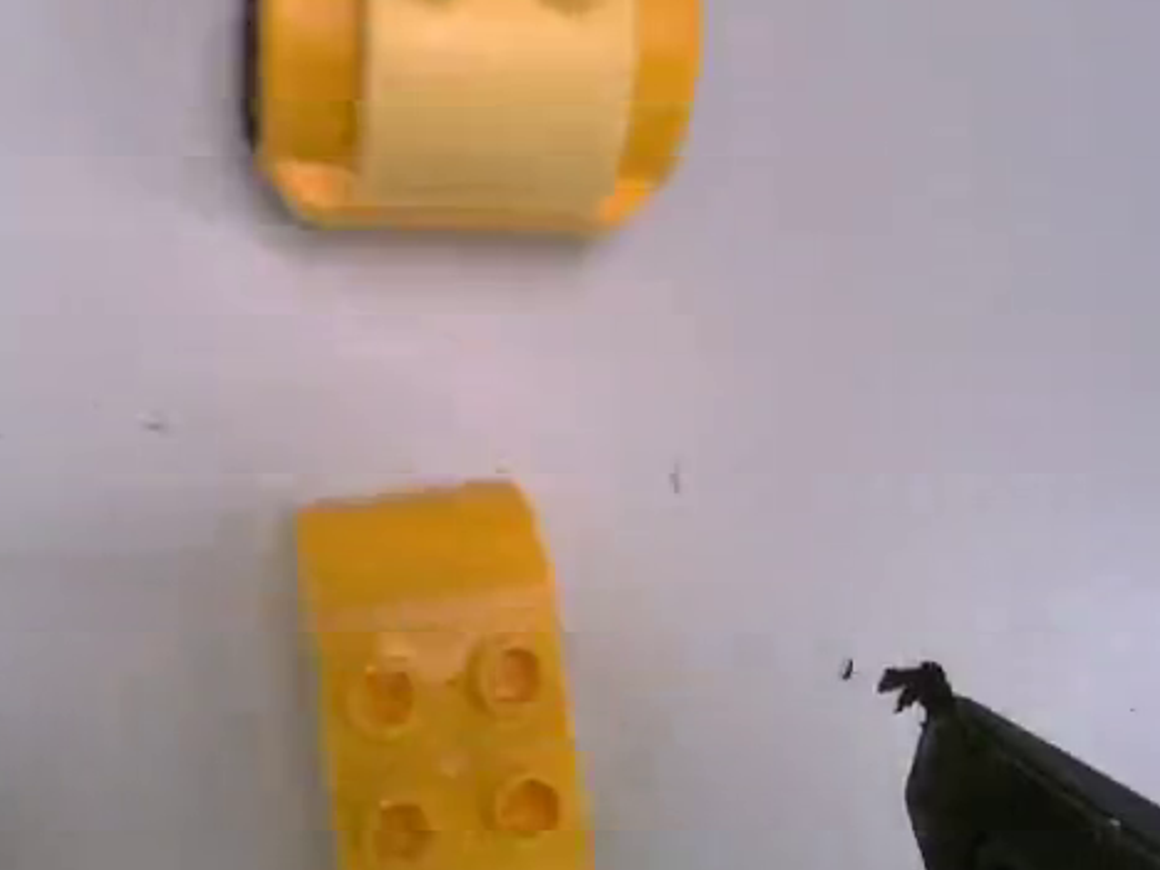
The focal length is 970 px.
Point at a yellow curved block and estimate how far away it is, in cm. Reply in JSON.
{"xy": [479, 23], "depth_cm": 11.0}
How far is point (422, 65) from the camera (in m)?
0.110
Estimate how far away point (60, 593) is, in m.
0.134
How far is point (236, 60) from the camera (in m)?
0.144
